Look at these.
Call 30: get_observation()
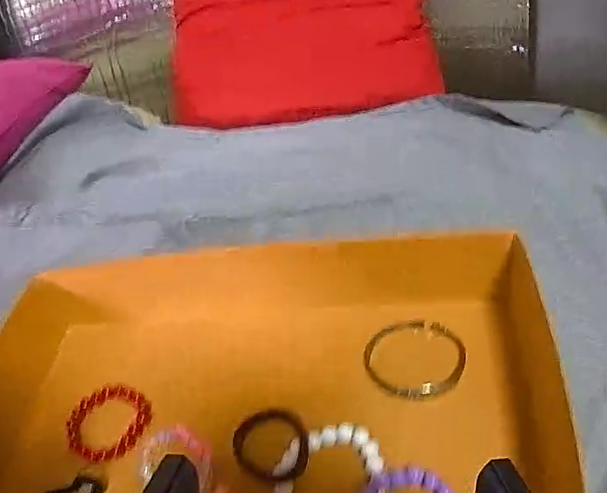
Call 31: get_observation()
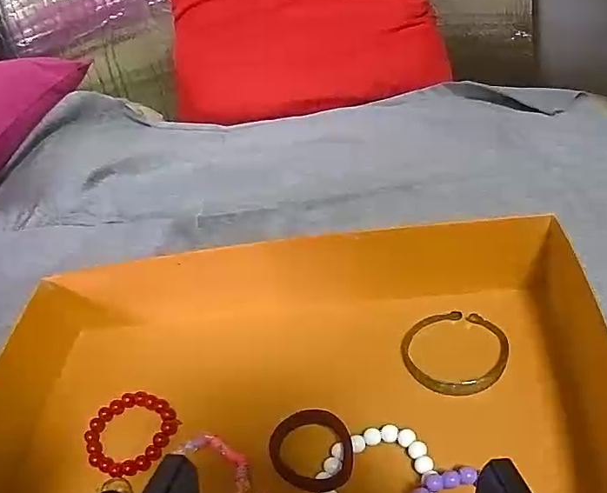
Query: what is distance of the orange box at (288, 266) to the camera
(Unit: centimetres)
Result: 34.8 centimeters.
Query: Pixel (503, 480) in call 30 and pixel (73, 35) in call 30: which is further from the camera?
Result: Pixel (73, 35) in call 30.
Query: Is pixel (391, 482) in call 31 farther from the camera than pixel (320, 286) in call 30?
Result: Nope.
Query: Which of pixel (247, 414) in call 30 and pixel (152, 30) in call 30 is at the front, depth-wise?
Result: Pixel (247, 414) in call 30.
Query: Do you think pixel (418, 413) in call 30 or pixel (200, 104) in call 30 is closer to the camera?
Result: Pixel (418, 413) in call 30.
